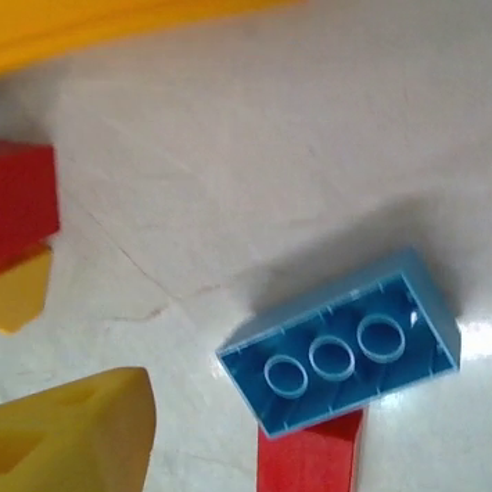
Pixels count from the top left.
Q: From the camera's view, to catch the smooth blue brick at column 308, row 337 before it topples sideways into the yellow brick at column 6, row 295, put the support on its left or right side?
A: left
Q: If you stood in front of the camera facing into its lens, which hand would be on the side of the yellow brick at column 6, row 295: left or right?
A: right
